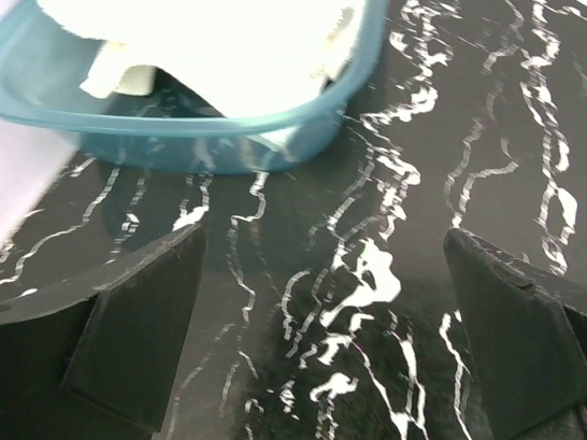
- the towel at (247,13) left/right from fingers: 4.9 centimeters left
- end effector to the towel axial: 15.9 centimeters
